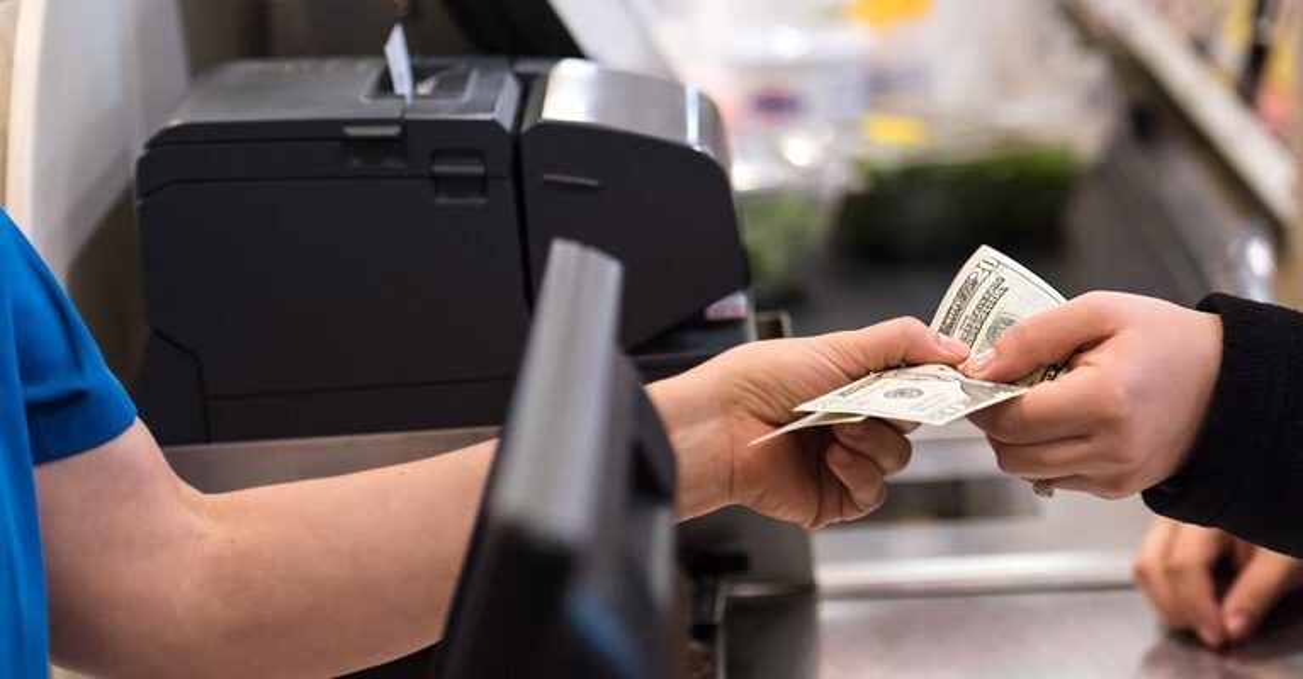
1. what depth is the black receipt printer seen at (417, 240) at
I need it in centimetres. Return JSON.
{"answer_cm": 131.6}
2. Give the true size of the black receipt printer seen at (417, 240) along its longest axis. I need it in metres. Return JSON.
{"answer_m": 0.340}
